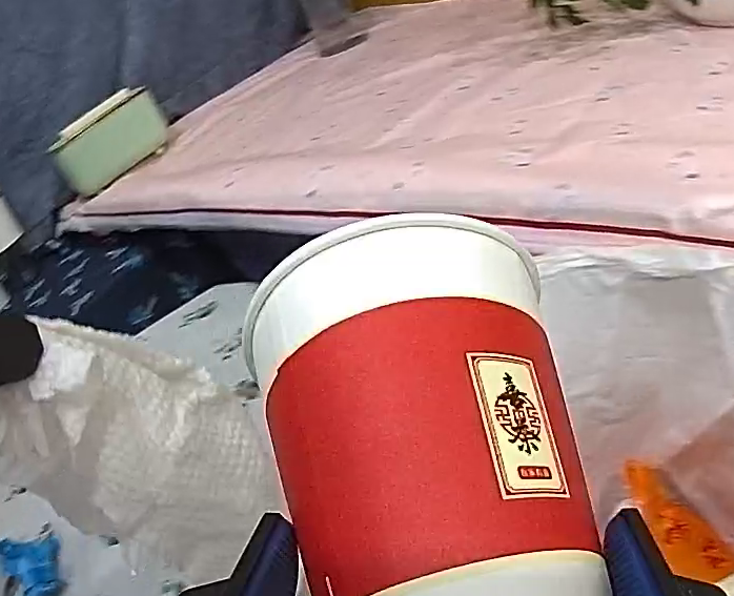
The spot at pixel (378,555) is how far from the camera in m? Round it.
0.10m
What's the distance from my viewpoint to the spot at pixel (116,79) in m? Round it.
1.12m
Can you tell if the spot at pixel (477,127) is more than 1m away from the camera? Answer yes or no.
no
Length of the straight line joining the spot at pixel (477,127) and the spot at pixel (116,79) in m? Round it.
0.85m
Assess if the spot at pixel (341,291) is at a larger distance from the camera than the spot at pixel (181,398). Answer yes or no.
no
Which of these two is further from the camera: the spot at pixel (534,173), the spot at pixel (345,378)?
the spot at pixel (534,173)
